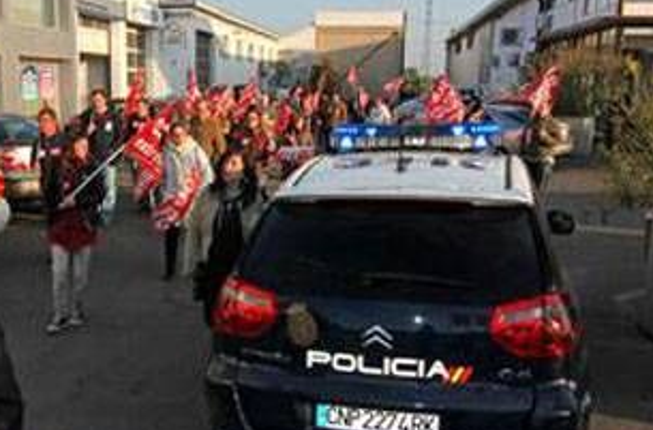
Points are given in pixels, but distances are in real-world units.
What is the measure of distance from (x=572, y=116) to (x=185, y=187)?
56.3 feet

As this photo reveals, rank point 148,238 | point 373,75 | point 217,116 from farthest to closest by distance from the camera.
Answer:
1. point 373,75
2. point 217,116
3. point 148,238

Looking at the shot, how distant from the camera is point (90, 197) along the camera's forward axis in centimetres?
686

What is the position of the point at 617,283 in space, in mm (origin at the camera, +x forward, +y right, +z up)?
(8699, 2905, -697)

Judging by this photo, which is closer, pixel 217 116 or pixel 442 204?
pixel 442 204

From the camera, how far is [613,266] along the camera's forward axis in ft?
31.0

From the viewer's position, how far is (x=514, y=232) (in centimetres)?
370

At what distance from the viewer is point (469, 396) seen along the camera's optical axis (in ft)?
11.3

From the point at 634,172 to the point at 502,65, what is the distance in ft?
166

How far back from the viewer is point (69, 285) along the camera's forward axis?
676cm

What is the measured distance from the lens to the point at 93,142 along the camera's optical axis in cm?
907

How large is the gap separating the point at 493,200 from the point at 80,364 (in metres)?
3.49

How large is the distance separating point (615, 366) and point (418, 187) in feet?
10.0

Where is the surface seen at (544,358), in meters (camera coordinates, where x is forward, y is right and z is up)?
(3.48, 0.88, -0.59)

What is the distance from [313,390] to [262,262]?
64cm

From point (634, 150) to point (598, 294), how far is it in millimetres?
1653

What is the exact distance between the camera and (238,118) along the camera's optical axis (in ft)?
44.1

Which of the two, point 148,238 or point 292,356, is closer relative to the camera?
point 292,356

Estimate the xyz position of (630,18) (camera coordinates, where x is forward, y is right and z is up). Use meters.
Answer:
(29.94, 10.34, 6.76)

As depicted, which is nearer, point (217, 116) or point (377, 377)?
point (377, 377)

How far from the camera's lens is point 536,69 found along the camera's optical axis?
91.7ft

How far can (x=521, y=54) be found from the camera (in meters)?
50.5

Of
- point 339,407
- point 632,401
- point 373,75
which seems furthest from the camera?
point 373,75
